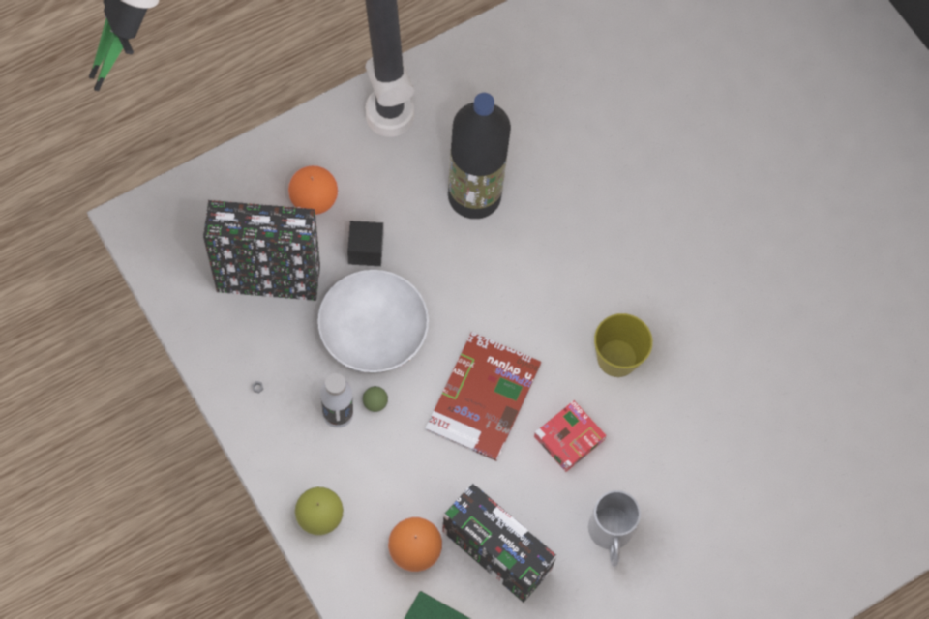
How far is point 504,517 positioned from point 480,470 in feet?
0.48

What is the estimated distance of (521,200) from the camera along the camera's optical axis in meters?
2.79

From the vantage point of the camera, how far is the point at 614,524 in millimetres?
2586

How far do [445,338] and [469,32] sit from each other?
1.831 ft

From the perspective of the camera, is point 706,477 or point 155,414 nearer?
point 706,477

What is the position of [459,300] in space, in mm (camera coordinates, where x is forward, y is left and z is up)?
(2718, 8, 15)

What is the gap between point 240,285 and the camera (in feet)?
8.77

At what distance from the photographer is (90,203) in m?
3.47

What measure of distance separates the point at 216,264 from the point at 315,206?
203mm

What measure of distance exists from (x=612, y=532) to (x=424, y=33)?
1442 mm

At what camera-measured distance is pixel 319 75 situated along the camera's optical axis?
141.62 inches

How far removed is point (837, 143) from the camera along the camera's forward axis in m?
2.85

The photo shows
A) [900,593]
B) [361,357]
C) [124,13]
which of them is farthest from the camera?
[900,593]

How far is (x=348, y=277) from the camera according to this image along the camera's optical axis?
8.749 ft

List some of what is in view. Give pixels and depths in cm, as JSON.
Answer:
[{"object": "box", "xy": [570, 435], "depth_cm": 261.3}]

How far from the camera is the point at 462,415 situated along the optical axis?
2.63 metres

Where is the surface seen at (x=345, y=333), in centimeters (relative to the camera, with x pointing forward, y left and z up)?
(268.4, 18.5, -3.7)

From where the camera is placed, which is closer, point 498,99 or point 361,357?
point 361,357
